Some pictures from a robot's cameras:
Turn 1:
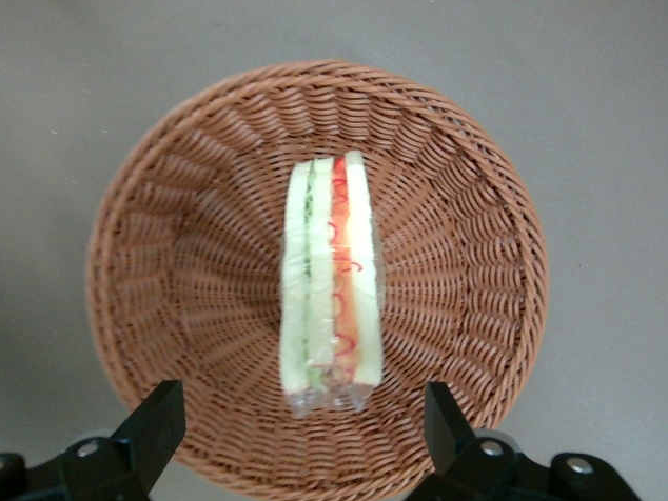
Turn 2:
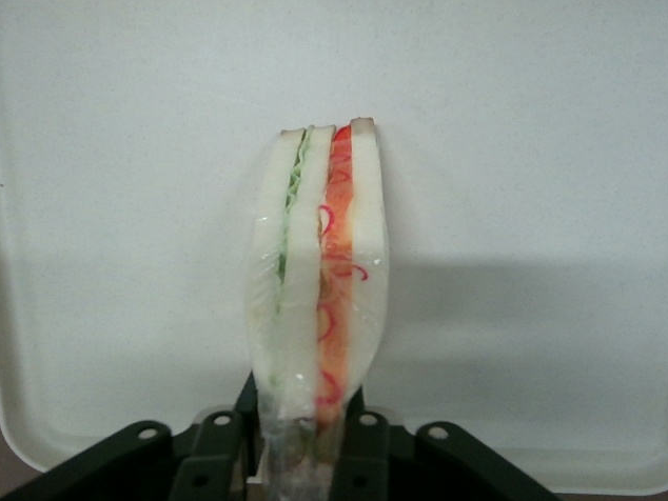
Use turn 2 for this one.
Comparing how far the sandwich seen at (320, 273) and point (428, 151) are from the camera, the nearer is the sandwich seen at (320, 273).
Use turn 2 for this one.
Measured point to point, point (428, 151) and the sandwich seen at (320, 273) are 0.101m apart.
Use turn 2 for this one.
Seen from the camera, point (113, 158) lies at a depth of 0.212m.
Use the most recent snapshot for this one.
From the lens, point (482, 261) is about 0.207m away.
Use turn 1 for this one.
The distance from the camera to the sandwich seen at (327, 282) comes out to 0.209m.
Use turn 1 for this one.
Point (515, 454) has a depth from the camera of 0.102m.
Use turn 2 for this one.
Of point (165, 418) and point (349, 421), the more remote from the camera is point (165, 418).
